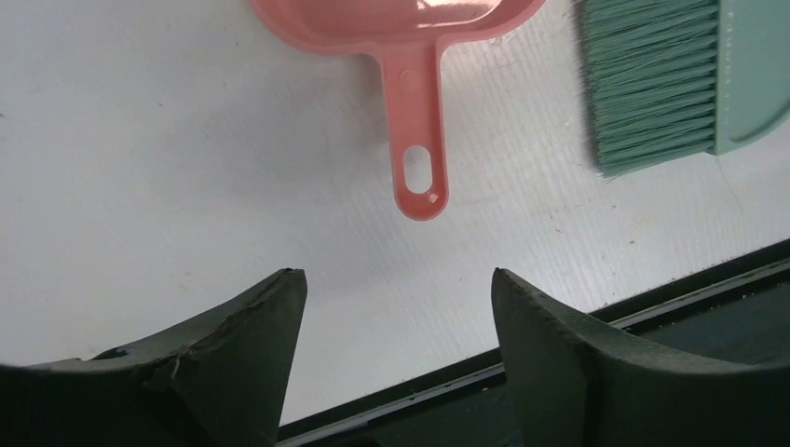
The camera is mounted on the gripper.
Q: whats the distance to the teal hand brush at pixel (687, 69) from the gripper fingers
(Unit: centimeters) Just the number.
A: 19.4
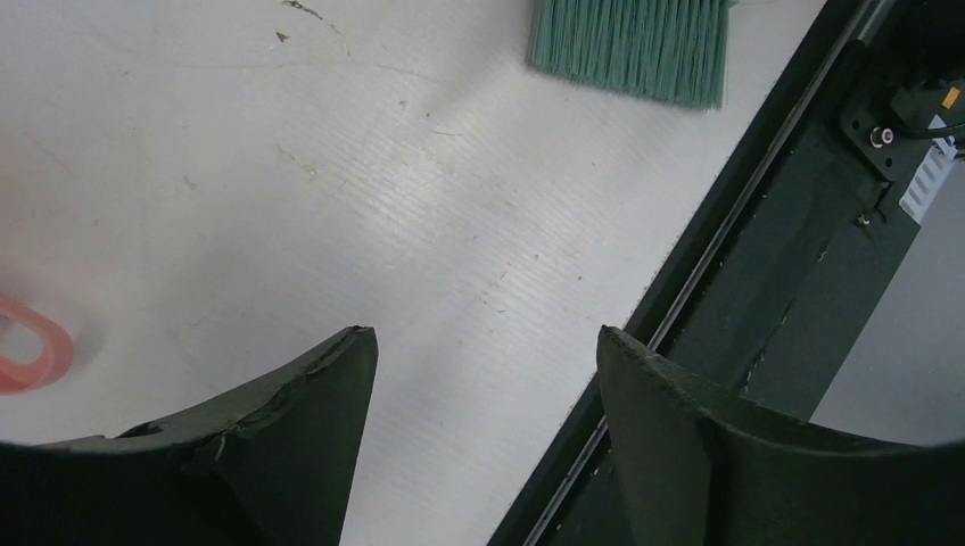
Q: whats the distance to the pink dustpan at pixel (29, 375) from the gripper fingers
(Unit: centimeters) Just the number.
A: 16.6
